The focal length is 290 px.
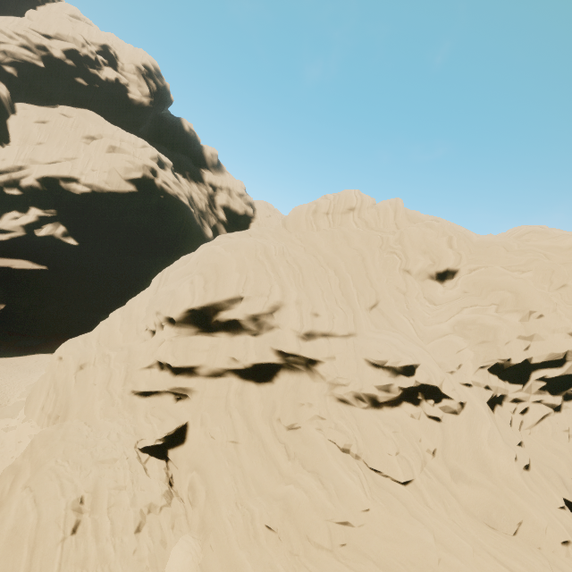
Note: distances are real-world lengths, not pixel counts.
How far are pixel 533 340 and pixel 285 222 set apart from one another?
996 inches

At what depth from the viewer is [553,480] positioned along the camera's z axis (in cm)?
1725

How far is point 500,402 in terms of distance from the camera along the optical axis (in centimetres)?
2005

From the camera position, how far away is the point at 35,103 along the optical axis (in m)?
54.6

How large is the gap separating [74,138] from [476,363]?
6850 centimetres

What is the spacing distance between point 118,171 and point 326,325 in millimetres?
50682

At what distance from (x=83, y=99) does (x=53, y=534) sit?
75.4 metres

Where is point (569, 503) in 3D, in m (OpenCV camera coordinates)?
(17.29, 13.26, 17.42)

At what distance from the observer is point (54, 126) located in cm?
5141

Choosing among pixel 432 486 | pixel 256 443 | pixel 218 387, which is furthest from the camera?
pixel 218 387

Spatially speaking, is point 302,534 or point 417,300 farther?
point 417,300

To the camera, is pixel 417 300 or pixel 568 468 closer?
pixel 568 468

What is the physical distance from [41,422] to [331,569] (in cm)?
2615

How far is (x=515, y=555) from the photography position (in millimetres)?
14492

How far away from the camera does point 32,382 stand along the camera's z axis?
3322 centimetres

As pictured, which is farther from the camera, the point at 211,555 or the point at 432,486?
the point at 432,486

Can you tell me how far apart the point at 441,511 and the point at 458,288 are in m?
17.0

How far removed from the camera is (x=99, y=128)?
54.2m

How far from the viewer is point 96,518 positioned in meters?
14.7

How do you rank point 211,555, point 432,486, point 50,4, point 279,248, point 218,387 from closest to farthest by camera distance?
point 211,555, point 432,486, point 218,387, point 279,248, point 50,4

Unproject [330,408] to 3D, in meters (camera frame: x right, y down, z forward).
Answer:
(3.27, 9.07, 21.11)

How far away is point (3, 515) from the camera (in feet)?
45.4

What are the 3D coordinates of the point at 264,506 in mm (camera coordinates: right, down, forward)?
(-1269, 12770, 16578)
